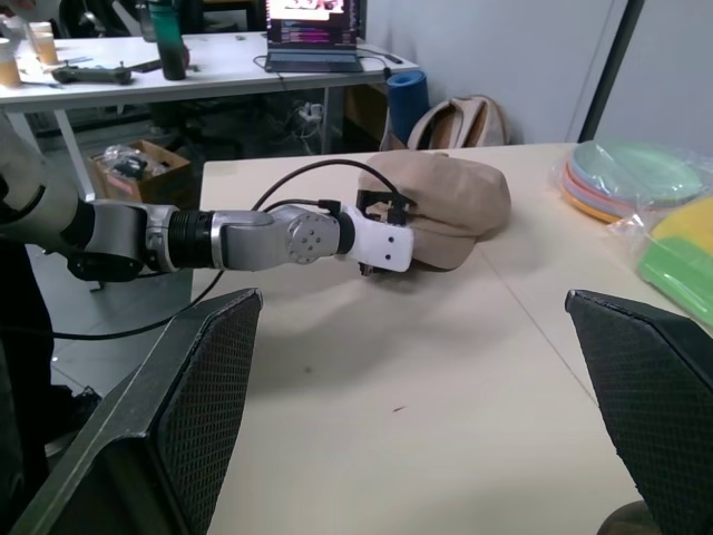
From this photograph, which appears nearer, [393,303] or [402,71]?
[393,303]

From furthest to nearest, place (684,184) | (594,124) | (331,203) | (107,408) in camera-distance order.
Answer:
(594,124) > (684,184) > (331,203) > (107,408)

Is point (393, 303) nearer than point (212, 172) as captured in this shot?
Yes

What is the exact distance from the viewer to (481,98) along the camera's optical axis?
3.527 ft

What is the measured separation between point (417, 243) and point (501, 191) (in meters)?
0.146

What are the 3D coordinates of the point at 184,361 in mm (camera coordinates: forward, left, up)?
(66, 25, -14)

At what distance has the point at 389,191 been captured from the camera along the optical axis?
52.9 cm

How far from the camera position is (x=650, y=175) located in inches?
26.11

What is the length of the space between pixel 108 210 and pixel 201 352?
35.1cm

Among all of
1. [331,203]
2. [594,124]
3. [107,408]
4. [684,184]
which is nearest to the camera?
[107,408]

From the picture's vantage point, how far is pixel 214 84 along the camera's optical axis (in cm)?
107.0

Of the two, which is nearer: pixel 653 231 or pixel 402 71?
pixel 653 231

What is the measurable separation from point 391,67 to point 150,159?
0.827m

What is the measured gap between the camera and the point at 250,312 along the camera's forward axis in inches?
3.74

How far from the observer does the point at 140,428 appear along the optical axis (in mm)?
56

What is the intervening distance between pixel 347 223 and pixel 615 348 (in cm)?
35.8

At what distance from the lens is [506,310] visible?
501 millimetres

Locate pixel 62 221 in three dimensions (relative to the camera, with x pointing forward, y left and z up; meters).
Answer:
(0.340, 0.226, 0.035)

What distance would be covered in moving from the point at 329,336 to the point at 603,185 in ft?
1.606

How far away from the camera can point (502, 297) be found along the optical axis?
52.1cm

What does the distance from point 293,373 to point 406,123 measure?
31.99 inches

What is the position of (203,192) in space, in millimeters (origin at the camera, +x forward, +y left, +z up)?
(670, 225, 113)

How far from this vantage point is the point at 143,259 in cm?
37.9
